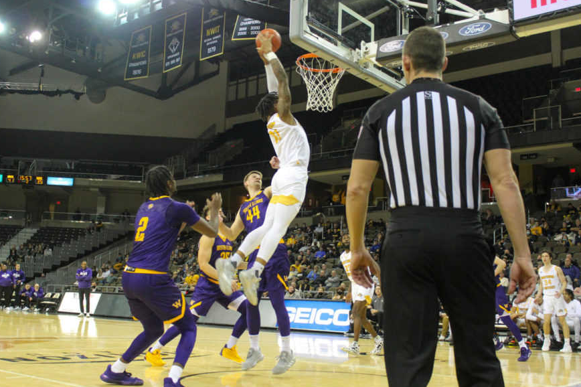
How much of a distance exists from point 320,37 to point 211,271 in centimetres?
398

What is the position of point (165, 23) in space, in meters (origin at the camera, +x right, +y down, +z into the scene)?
(-5.13, -6.97, 21.74)

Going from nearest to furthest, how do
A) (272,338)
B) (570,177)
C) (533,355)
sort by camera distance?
(533,355)
(272,338)
(570,177)

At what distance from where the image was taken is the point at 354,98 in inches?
1186

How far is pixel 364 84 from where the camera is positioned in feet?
98.5

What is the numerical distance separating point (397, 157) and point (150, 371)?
13.9ft

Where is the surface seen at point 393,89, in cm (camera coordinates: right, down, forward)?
(186, -187, 951)

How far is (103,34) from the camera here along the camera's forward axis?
1040 inches

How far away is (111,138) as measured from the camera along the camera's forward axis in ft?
115

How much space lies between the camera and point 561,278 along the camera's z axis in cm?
1027

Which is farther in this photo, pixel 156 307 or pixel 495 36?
pixel 495 36

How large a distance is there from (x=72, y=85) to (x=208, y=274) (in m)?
28.5

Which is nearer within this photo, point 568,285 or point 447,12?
point 447,12

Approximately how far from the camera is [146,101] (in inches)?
1377

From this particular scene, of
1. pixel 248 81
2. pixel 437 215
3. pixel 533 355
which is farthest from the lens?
pixel 248 81

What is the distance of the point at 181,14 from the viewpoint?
70.6ft

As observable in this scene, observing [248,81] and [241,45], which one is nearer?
[241,45]

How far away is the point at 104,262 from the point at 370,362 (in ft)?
85.5

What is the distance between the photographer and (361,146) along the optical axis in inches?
94.6

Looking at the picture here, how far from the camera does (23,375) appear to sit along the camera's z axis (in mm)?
4573

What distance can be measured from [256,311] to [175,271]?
18850mm

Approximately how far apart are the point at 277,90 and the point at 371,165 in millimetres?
3278

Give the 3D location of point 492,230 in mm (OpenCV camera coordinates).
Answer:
(7182, 1322, 18819)
